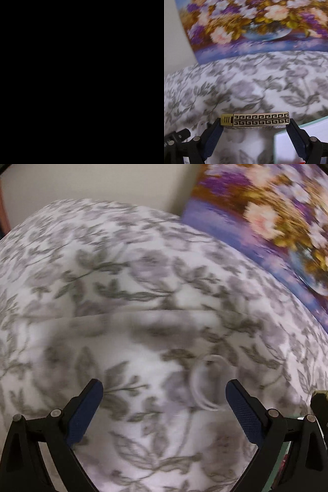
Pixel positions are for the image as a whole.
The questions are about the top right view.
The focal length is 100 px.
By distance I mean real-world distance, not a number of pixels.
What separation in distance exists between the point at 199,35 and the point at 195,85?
0.631 feet

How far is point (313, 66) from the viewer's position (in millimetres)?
243

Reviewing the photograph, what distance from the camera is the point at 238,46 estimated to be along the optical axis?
337 mm

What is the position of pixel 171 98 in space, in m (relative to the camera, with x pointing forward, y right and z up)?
(0.315, -0.314, -0.059)

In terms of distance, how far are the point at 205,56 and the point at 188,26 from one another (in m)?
0.16

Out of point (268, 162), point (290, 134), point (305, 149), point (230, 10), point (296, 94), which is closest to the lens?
point (305, 149)

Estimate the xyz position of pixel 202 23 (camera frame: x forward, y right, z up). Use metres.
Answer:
(0.286, -0.163, 0.219)

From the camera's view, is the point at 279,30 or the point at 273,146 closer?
the point at 273,146

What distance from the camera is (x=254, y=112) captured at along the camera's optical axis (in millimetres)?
196

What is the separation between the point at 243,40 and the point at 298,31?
0.20 meters

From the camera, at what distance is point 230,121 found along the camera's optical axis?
0.343 ft

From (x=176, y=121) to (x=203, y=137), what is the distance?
234 mm

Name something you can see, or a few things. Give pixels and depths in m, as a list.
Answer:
- flat gold-and-black lighter [255, 120]: 0.103 m
- flower painting [255, 17]: 0.264 m
- floral bedspread [236, 89]: 0.239 m

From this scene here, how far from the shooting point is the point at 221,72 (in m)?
0.32

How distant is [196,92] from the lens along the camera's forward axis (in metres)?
0.29

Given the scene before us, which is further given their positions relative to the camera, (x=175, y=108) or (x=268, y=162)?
(x=175, y=108)

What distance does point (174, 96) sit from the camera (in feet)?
1.04

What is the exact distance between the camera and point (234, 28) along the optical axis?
295 millimetres
